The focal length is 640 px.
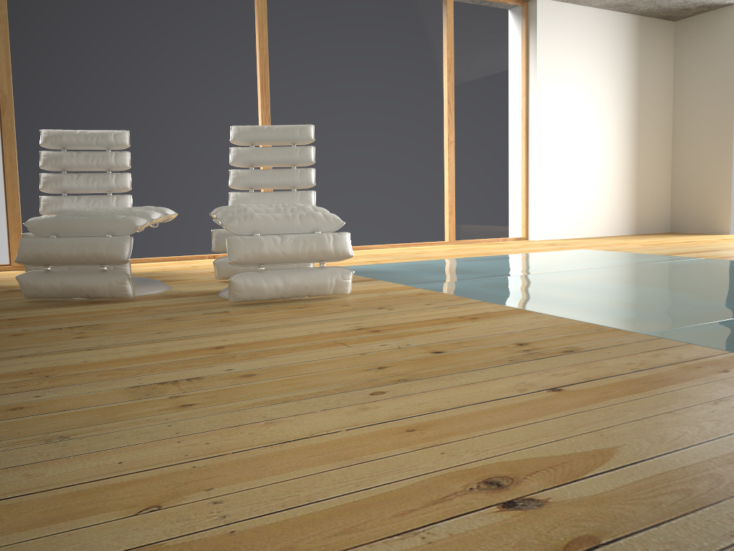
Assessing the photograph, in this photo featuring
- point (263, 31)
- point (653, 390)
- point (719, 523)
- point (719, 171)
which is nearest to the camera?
point (719, 523)

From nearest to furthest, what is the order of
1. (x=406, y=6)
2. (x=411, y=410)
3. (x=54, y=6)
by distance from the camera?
(x=411, y=410) < (x=54, y=6) < (x=406, y=6)

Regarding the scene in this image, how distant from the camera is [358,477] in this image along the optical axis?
101cm

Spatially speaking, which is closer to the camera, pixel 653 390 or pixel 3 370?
pixel 653 390

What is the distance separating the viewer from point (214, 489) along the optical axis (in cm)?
98

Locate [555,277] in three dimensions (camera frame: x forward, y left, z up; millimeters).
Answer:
(3519, -1042, -115)

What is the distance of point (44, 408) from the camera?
140 centimetres

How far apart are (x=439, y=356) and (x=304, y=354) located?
0.39 m

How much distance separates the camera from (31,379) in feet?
5.35

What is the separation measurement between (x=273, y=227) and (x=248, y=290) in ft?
1.05

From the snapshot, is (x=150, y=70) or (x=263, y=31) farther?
(x=263, y=31)

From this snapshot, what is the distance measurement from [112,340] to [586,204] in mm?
5861

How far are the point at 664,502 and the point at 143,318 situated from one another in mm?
2040

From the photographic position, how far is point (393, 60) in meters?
5.85

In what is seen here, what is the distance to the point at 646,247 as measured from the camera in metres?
5.48

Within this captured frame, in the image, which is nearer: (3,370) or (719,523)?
(719,523)

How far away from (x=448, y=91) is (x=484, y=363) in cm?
483

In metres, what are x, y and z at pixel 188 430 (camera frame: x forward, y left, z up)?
(1.24, 0.35, -0.34)

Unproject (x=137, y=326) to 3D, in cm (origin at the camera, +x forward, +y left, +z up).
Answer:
(232, 84, -26)

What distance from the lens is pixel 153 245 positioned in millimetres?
4963

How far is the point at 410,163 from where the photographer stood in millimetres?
6009

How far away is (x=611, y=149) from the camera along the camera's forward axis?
7.03 metres

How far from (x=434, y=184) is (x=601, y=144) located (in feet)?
7.00
